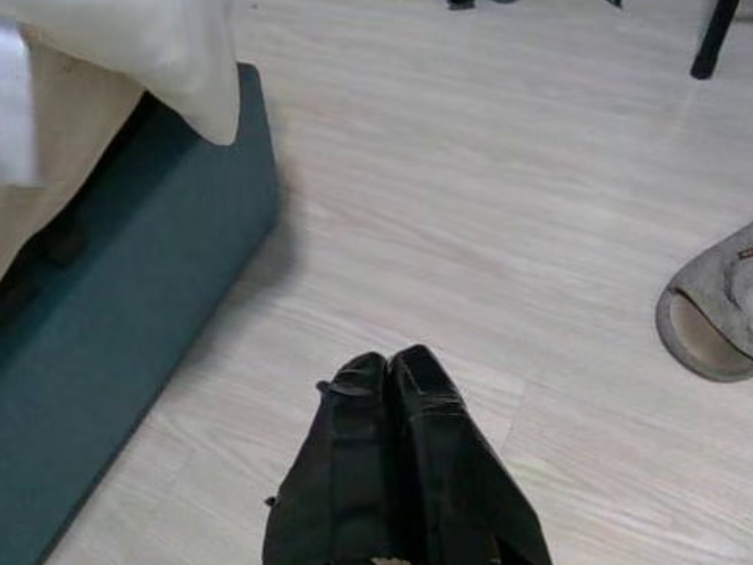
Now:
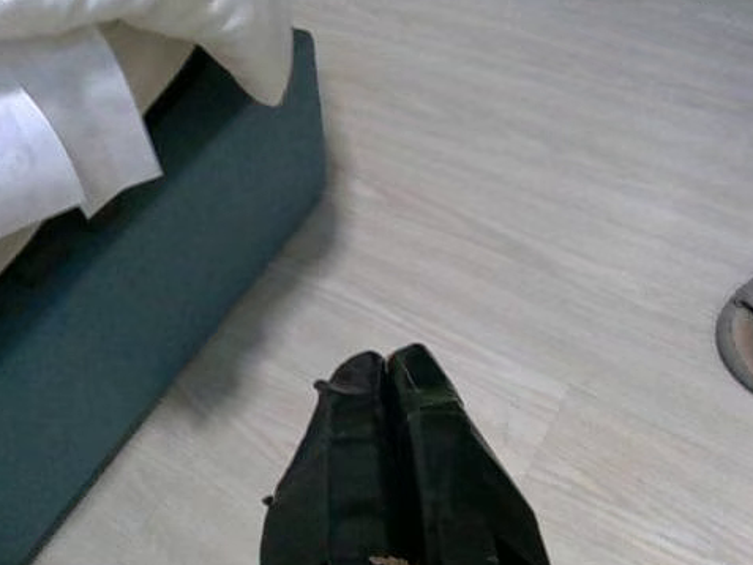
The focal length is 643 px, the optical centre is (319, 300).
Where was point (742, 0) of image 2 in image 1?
[652, 12]
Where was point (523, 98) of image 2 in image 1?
[461, 113]
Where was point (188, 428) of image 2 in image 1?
[165, 454]
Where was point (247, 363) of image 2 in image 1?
[218, 387]
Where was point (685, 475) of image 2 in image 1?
[640, 455]
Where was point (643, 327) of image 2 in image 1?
[589, 320]
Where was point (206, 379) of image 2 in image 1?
[178, 405]
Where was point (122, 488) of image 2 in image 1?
[103, 520]
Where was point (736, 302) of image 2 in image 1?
[671, 289]
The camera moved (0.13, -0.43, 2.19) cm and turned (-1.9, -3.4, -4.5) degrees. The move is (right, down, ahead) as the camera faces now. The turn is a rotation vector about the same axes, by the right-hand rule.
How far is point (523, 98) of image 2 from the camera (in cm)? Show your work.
Match in image 1: (461, 113)
Lens distortion: small
With the camera's turn undone = (461, 113) rotated by (1.9, 3.4, 4.5) degrees = (519, 100)
Parallax in x = 519 − 523 = -4 px, too small to triangulate
Depth ≈ 77.6 cm
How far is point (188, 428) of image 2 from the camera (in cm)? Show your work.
Match in image 1: (165, 454)
Lens distortion: small
With the camera's turn undone = (165, 454) rotated by (1.9, 3.4, 4.5) degrees = (195, 419)
Parallax in y = 419 − 428 = -9 px, too small to triangulate
Depth ≈ 60.0 cm
